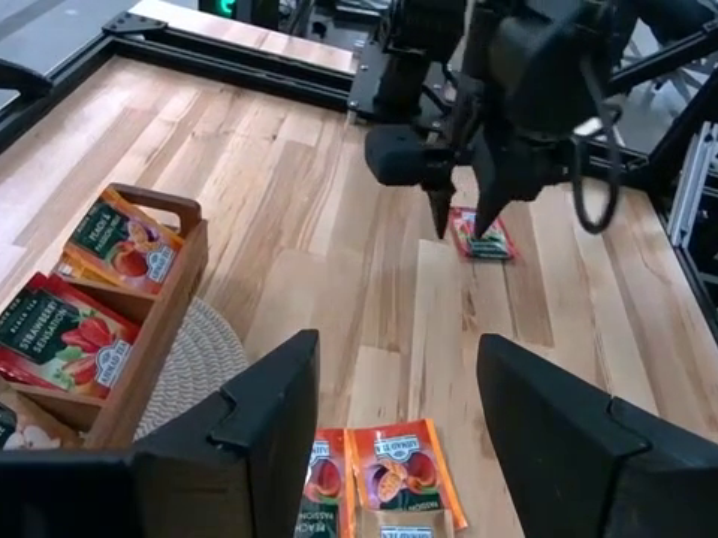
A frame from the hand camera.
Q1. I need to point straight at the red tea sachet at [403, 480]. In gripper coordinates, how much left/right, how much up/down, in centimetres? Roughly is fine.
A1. 1 to the right, 19 down

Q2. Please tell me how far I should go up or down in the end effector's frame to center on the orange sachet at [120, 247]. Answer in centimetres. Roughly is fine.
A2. 4 down

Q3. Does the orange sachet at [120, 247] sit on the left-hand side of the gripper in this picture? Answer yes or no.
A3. Yes

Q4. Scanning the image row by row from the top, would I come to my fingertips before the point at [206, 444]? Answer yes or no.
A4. Yes

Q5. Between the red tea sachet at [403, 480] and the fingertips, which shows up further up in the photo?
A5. The fingertips

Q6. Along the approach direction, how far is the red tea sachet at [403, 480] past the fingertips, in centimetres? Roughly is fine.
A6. 16

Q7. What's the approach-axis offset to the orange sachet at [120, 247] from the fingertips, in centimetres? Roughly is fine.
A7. 22

